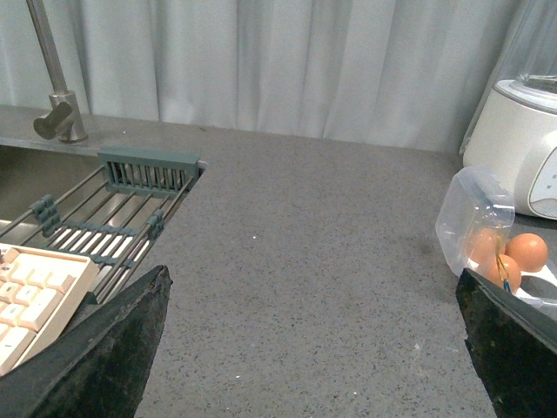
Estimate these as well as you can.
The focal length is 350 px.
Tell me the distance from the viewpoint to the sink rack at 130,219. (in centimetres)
Around 58.1 cm.
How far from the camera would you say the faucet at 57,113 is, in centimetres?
Around 61.2 cm.
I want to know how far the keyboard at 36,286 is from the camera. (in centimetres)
Around 31.5 cm.
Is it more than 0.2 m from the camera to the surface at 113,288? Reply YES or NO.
YES.
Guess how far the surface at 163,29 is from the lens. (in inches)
Around 26.7 in.
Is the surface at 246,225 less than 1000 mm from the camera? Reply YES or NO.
YES.
